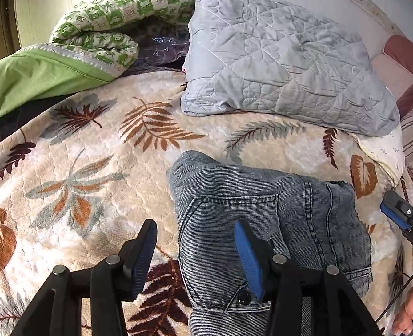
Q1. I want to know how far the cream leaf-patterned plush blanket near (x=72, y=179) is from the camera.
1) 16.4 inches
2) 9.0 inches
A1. 2) 9.0 inches

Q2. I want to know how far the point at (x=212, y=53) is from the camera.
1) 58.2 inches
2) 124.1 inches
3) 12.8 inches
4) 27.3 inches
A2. 3) 12.8 inches

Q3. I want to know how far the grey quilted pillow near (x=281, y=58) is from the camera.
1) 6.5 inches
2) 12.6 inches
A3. 2) 12.6 inches

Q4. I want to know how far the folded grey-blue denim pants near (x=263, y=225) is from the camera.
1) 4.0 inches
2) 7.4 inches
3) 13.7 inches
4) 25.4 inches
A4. 2) 7.4 inches

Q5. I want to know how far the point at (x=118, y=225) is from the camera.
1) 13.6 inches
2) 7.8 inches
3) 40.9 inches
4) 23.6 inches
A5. 2) 7.8 inches

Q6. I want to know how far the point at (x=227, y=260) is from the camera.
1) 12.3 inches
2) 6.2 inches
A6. 2) 6.2 inches

